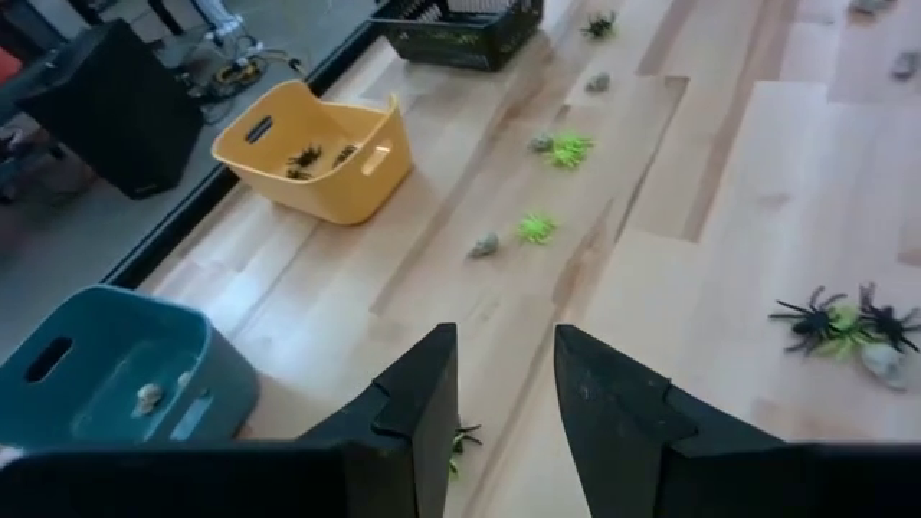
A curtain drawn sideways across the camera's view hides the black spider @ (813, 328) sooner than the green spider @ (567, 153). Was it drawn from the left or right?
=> right
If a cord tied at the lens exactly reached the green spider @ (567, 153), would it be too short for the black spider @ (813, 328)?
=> no
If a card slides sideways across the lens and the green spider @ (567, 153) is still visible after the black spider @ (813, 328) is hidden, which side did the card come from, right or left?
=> right
